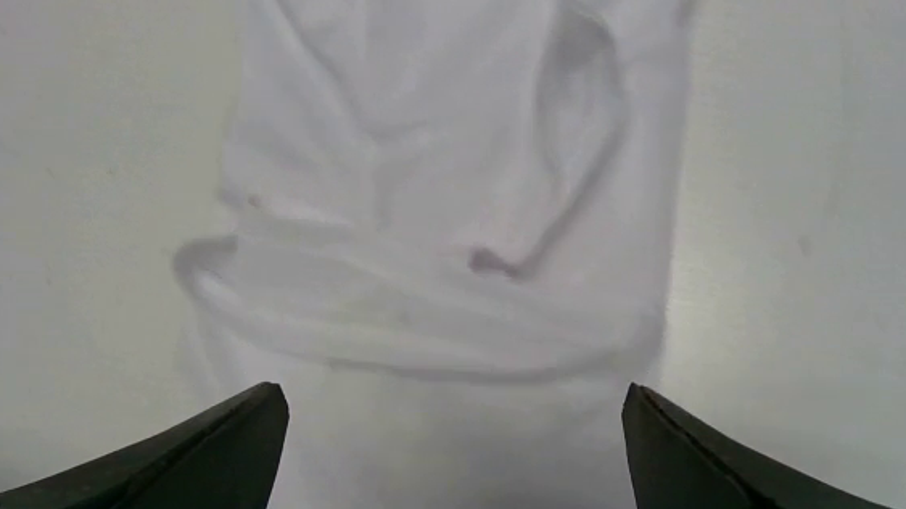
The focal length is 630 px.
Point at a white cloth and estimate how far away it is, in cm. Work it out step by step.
Position in the image: (453, 157)
Endpoints: (177, 265), (661, 318)
Size in the image = √((661 - 177)² + (318 - 265)²) = 487 px
Real size ≈ 24.4 cm
Distance from the camera = focal length · real size / size in the image = 630 · 24.4 / 487 = 31.6 cm
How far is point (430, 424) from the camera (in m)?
0.301
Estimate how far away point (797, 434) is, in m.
0.277
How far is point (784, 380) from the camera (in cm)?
27.9
